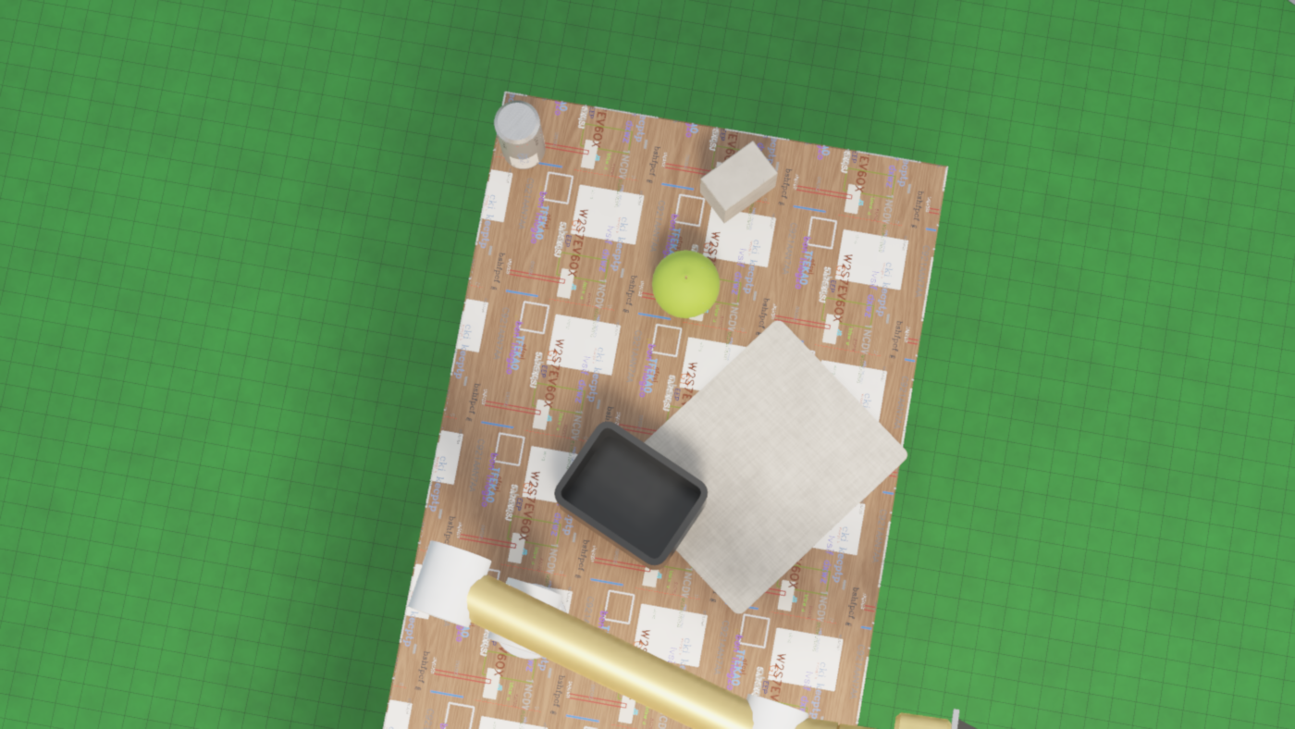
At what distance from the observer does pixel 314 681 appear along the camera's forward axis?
360.6cm

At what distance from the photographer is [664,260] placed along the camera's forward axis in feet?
9.53

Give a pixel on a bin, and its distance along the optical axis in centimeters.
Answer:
(631,495), 291.2 centimeters

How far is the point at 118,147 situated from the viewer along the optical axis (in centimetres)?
373.4

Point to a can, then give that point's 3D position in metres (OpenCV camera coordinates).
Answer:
(520, 134), at (-0.149, -0.268, 2.850)

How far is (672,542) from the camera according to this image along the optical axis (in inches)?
111.16

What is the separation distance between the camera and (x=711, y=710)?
251.3 centimetres

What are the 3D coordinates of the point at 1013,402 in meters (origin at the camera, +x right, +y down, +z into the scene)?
(0.548, 0.058, 3.657)

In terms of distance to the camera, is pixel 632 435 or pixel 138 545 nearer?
pixel 632 435

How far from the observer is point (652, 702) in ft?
8.26

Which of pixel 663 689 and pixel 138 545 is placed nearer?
pixel 663 689

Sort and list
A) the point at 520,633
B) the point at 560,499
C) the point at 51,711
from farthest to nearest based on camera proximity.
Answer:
the point at 51,711 → the point at 560,499 → the point at 520,633

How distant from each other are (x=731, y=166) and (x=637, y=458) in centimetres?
36.5

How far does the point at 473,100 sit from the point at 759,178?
37.31 inches

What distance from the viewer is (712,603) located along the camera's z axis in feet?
9.51

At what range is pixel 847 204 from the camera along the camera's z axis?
296.9 cm

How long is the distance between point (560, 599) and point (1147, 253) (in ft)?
4.34

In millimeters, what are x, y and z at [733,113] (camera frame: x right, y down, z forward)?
(132, -384, 3730)

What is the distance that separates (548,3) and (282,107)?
43.9 centimetres
